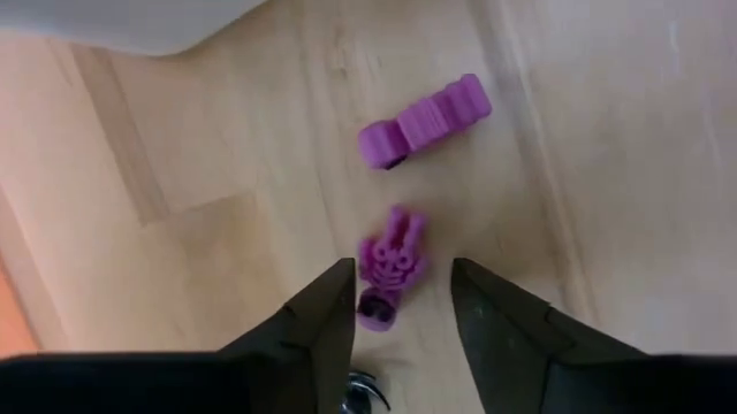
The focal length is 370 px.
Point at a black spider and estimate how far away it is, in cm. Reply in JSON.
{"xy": [362, 381], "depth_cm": 11.5}
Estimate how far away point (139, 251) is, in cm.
11.9
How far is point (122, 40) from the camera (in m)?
0.09
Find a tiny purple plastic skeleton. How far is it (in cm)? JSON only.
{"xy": [393, 263], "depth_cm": 10.1}
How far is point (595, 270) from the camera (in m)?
0.10
